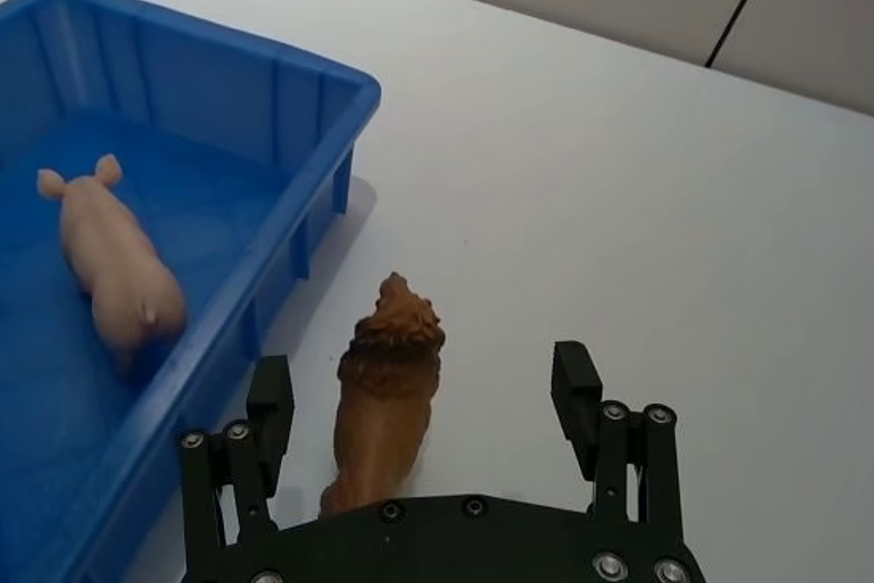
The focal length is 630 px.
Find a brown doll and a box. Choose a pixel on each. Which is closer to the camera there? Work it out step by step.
Brown doll: pixel (388, 399), depth ≈ 19.7 cm
Box: pixel (218, 48), depth ≈ 29.5 cm
Comparison: 19.7 < 29.5
Closer: brown doll
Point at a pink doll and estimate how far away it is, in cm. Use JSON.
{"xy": [113, 262], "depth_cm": 21.9}
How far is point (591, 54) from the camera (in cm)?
48.3
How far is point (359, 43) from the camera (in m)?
0.44
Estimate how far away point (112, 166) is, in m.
0.25
